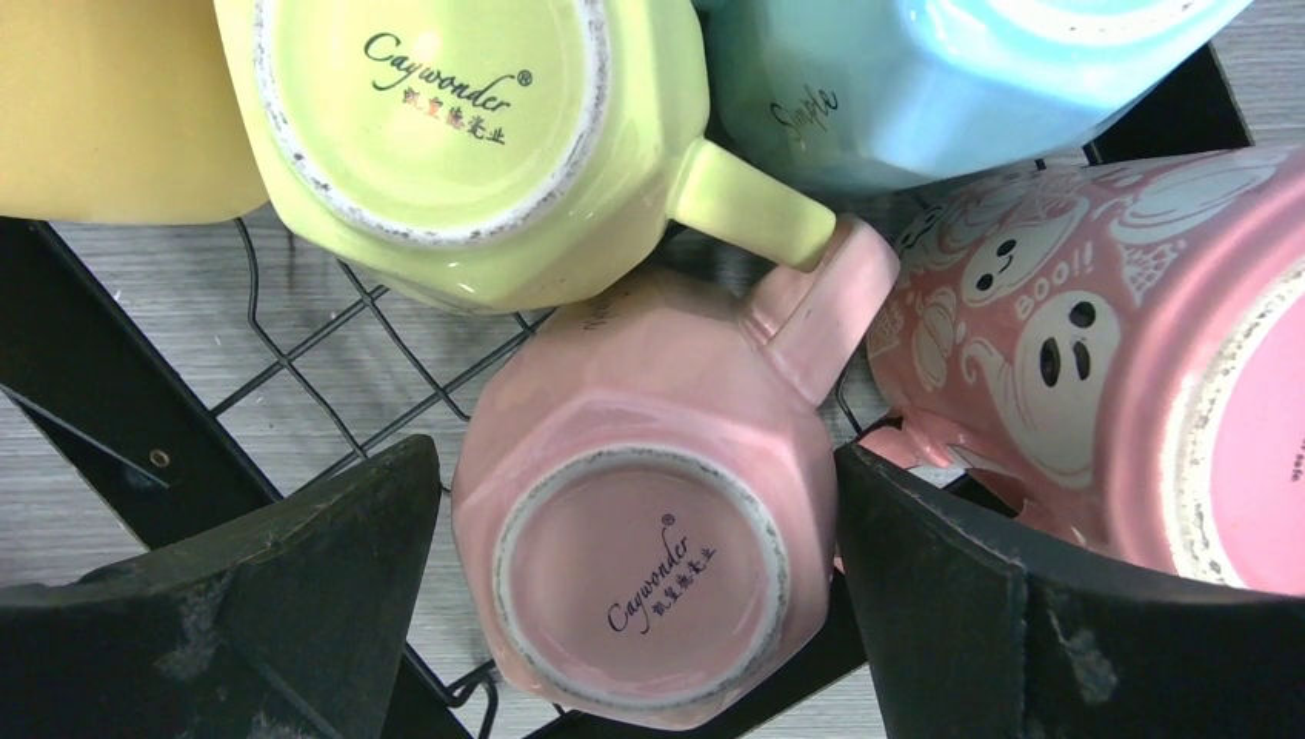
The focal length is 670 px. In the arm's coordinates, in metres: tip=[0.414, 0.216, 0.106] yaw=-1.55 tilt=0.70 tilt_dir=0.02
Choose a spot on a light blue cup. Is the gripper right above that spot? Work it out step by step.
Light blue cup: pixel (885, 96)
Spot straight below the gripper: (630, 458)
Gap right in the image ≈ 0.042 m
Gap up in the image ≈ 0.070 m
Image right, in the arm's axes = (cos(yaw), sin(yaw)) = (cos(-1.55), sin(-1.55)) = (0.021, -1.000)
Image up, in the arm's axes = (-sin(yaw), cos(yaw)) = (1.000, 0.021)
Move = gap right · image right + gap up · image up = 0.042 · (0.021, -1.000) + 0.070 · (1.000, 0.021) = (0.071, -0.041) m
Goal = tip + move = (0.414, 0.216) + (0.071, -0.041) = (0.485, 0.175) m
Length of the move = √(0.071² + (-0.041)²) = 0.082 m
Lined up (within 0.02 m)? 0.082 ≥ 0.02, so no
